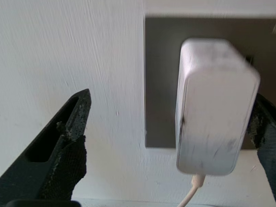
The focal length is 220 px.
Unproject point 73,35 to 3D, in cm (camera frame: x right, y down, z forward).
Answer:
(-4.1, -4.4, 14.5)

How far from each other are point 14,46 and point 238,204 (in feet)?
0.75

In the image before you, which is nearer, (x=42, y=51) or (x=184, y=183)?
(x=42, y=51)

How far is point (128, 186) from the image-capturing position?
19.6 cm

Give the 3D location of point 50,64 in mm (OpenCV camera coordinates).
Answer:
(-59, -27, 155)

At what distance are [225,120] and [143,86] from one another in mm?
76

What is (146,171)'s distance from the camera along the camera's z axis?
0.19 m

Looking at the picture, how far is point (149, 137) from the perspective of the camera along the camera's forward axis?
6.49 inches

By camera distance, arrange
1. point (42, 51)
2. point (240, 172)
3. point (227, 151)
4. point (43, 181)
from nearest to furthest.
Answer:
point (43, 181)
point (227, 151)
point (42, 51)
point (240, 172)

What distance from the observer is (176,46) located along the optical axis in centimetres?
13.5

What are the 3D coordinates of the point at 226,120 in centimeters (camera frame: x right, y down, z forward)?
(3.7, 0.7, 9.0)

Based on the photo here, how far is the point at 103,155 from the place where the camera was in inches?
7.24

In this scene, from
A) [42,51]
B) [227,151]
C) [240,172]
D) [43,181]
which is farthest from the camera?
[240,172]

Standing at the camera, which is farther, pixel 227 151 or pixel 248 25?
pixel 248 25

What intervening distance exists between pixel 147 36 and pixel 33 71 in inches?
3.30

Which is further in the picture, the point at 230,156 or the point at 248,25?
the point at 248,25

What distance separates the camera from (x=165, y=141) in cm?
16.5

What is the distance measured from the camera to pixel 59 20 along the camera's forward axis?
0.466 feet

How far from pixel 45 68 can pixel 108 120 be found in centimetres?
5.7

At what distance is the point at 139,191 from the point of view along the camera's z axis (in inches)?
7.77

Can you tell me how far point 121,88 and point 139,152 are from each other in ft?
0.18

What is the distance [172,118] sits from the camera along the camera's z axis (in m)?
0.16

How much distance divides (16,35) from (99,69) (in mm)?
57
